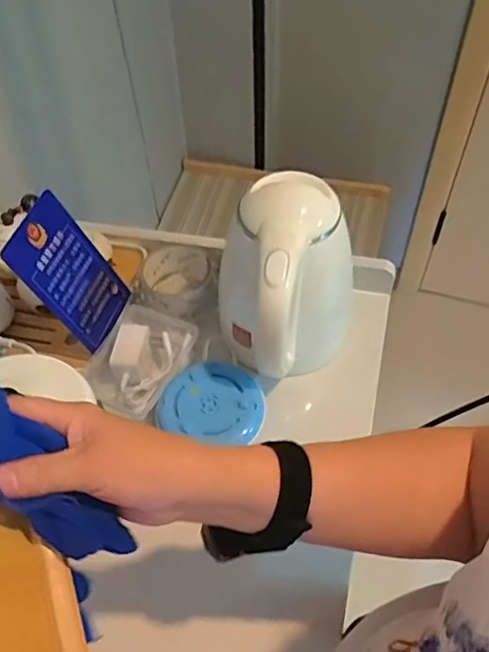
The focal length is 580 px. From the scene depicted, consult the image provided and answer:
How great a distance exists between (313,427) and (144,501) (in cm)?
55.9

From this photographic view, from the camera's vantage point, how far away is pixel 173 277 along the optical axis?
73.2 centimetres

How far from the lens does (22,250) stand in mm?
577

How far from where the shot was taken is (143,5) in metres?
1.16

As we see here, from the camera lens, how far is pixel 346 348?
0.77 metres

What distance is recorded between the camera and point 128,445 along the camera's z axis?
31.9cm

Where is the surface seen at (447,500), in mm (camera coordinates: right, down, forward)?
(129, 115, 361)

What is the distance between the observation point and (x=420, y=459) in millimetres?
373

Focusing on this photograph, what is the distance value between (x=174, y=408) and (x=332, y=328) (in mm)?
265

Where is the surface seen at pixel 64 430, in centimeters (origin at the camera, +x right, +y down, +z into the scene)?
(-10.3, 6.2, 32.2)

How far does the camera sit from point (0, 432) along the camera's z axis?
30.4 cm

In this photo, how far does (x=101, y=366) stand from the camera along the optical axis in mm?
638

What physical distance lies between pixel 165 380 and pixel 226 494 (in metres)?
0.31

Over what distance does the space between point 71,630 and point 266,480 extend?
0.14m

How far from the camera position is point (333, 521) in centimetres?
36.2

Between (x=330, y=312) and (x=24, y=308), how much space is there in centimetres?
37.1

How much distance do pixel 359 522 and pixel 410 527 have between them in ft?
0.11

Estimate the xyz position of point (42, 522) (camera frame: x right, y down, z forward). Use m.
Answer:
(-0.112, 0.111, 0.303)
